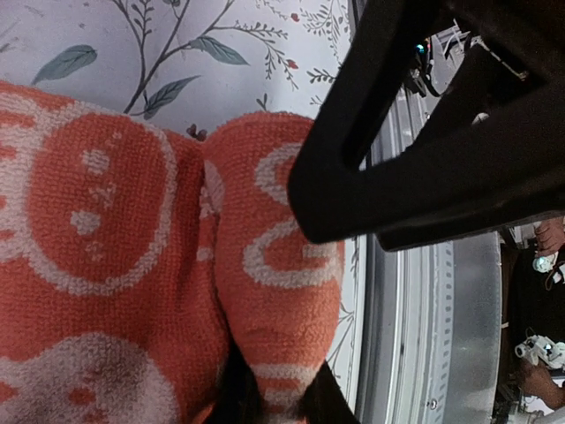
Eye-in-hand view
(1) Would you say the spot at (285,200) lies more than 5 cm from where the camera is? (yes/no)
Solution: yes
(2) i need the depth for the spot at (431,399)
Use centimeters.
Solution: 20.0 cm
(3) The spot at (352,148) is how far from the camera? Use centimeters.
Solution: 5.4 cm
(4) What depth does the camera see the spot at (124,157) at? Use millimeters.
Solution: 68 mm
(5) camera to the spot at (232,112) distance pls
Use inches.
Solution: 4.7 in
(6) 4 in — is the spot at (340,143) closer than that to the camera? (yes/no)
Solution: yes
